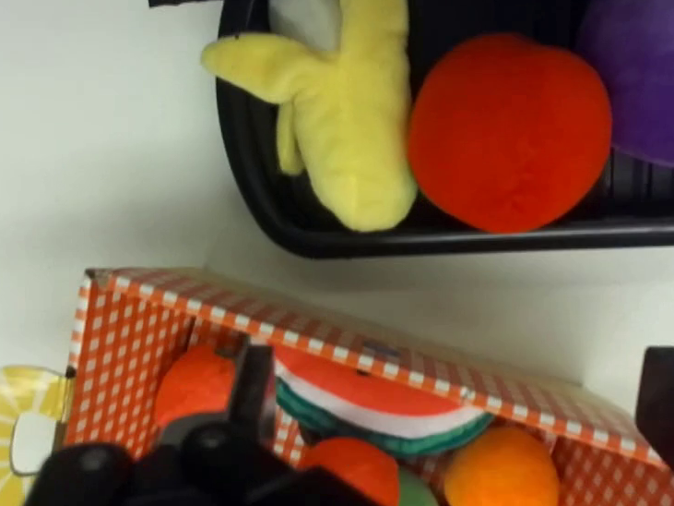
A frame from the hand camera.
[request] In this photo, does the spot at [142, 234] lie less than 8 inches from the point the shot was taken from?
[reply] No
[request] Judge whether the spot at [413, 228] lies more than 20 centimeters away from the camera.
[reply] Yes
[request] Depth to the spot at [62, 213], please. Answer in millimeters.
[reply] Approximately 383 millimeters.
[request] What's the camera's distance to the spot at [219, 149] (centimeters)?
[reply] Approximately 35.9 centimeters.
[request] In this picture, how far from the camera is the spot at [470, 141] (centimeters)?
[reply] Depth: 25.5 centimeters.
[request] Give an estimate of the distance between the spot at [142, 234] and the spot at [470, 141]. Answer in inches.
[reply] The distance is about 8.0 inches.
